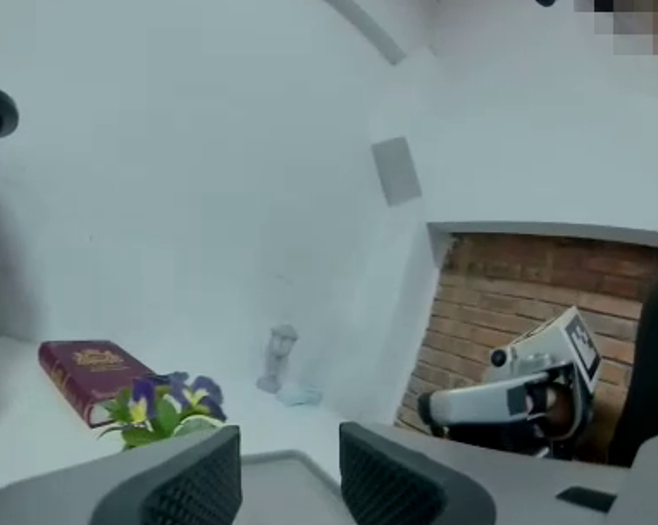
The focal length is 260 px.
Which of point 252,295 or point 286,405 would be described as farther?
point 252,295

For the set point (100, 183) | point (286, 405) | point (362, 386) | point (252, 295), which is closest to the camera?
point (100, 183)

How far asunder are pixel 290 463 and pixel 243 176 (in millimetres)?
625

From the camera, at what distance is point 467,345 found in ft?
2.615

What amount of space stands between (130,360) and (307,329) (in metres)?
0.500

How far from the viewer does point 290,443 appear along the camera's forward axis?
394 millimetres

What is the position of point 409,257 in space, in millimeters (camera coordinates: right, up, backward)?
(260, 20, -848)

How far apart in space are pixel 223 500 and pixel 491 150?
1.062 meters

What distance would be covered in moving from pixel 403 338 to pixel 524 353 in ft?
2.226

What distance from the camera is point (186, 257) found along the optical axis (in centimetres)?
53.7

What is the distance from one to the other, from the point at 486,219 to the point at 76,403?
41.26 inches

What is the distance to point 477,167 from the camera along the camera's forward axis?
2.733ft

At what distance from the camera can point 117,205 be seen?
0.434 meters

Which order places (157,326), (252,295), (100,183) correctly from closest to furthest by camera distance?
(100,183)
(157,326)
(252,295)

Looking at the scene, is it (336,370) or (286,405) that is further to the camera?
(336,370)

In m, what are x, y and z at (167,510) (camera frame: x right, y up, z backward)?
(-0.044, -0.070, -0.045)

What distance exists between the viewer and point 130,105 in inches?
17.00

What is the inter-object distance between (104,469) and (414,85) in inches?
48.30

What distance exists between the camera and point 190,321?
1.778ft

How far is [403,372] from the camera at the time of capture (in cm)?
88.1

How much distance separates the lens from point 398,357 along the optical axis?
2.796ft

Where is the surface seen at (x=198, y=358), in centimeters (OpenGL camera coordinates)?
(-31.6, -23.3, -55.4)

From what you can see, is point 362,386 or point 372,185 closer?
point 362,386
